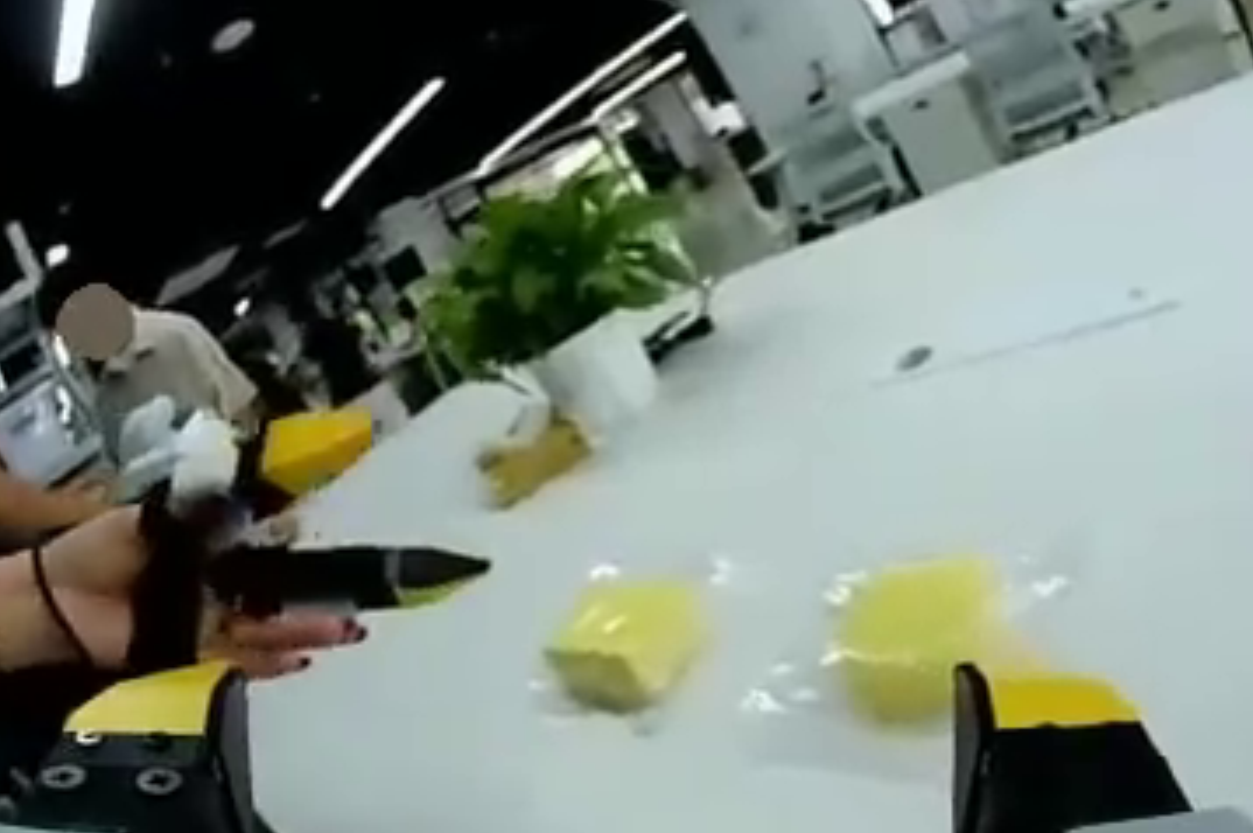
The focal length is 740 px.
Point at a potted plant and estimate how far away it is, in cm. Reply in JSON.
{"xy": [537, 292], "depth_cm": 84.4}
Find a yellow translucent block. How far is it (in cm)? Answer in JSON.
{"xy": [918, 617], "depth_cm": 29.0}
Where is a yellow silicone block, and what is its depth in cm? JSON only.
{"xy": [638, 635], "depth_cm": 40.9}
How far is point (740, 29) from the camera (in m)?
5.354
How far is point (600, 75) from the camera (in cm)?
555.4
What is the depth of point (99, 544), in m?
0.277
